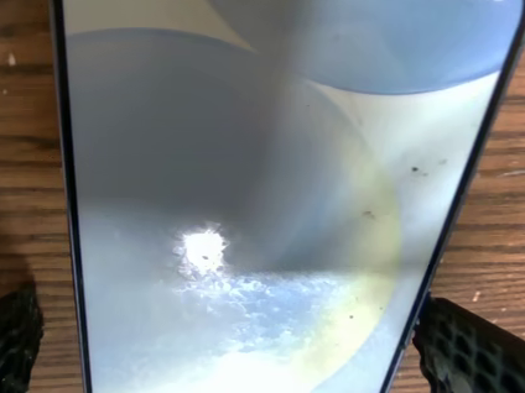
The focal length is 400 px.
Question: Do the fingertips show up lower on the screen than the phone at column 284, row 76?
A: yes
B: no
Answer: A

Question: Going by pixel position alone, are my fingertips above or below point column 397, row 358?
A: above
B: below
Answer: A

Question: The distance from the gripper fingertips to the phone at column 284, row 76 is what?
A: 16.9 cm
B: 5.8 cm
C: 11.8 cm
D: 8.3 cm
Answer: B

